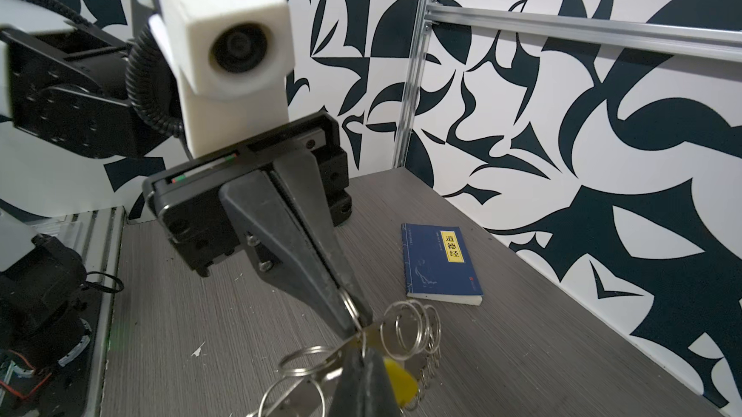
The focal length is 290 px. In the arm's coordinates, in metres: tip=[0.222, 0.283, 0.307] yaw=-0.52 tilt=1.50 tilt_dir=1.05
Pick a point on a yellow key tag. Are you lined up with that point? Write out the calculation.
Yellow key tag: pixel (401, 378)
Spot straight below the gripper: (361, 361)
Offset right in the picture ≈ 0.011 m
Offset up in the picture ≈ -0.011 m
Picture right, in the arm's axes = (cos(yaw), sin(yaw)) = (cos(-0.52), sin(-0.52)) = (0.868, -0.497)
Picture up, in the arm's axes = (-sin(yaw), cos(yaw)) = (0.497, 0.868)
Move = offset right × picture right + offset up × picture up = 0.011 × (0.868, -0.497) + (-0.011) × (0.497, 0.868) = (0.004, -0.015) m
Goal = tip + move = (0.222, 0.283) + (0.004, -0.015) = (0.226, 0.268) m
Length of the move = √(0.004² + (-0.015)²) = 0.016 m
Lined up (within 0.02 m)? 0.016 < 0.02, so yes
